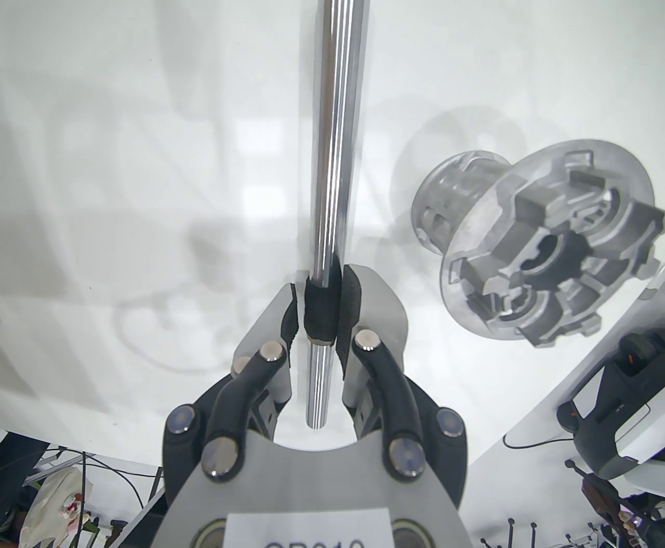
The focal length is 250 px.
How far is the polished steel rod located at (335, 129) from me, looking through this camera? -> 93mm or so.
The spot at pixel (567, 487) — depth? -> Close to 1627mm.
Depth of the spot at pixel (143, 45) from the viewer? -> The spot at pixel (143, 45) sits about 84mm away.
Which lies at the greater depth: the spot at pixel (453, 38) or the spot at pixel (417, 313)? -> I think the spot at pixel (417, 313).
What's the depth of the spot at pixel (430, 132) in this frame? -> About 96mm from the camera.
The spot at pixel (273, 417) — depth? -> Close to 84mm.
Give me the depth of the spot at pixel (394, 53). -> The spot at pixel (394, 53) sits about 84mm away.
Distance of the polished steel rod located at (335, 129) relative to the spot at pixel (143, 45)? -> Best guess: 77mm.
